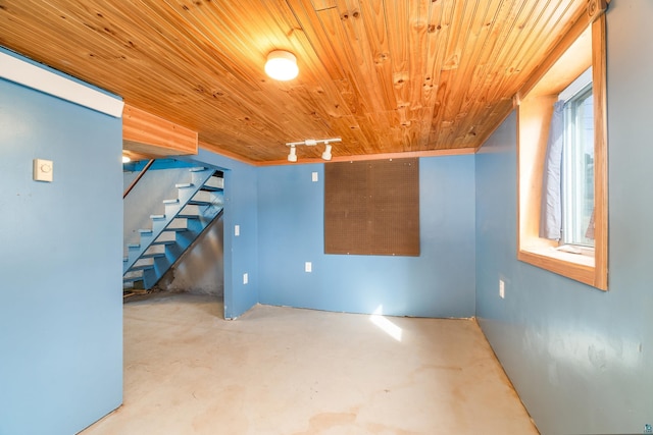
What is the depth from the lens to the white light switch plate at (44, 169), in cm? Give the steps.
Edges: (43, 159), (43, 182)
Real size parallel to the image plane ≈ 12.1 cm
Size in the image = 182 - 159 = 23 px
Focal length ≈ 270 px
Distance = focal length × real size / size in the image = 270 × 12.1 / 23 = 142.0 cm
